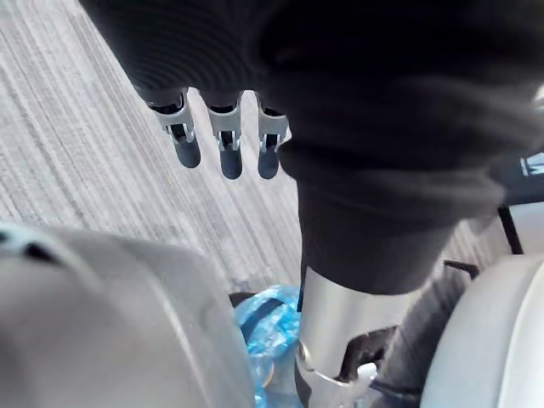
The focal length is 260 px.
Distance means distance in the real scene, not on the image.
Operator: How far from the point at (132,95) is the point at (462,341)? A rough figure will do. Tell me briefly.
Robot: Straight line: 95 centimetres.
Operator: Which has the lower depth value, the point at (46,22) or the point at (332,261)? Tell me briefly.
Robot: It looks like the point at (332,261) is nearer.
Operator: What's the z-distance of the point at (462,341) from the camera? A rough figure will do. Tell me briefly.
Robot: 67 centimetres from the camera.
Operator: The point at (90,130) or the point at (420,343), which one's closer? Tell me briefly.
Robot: The point at (90,130).
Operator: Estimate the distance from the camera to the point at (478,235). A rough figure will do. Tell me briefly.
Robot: It's 105 centimetres away.
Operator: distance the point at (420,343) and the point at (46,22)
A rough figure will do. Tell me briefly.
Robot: Looks like 114 centimetres.
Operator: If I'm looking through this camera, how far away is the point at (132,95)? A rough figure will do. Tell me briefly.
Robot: Its depth is about 49 centimetres.
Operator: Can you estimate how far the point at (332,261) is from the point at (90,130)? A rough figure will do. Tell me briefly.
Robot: About 53 centimetres.
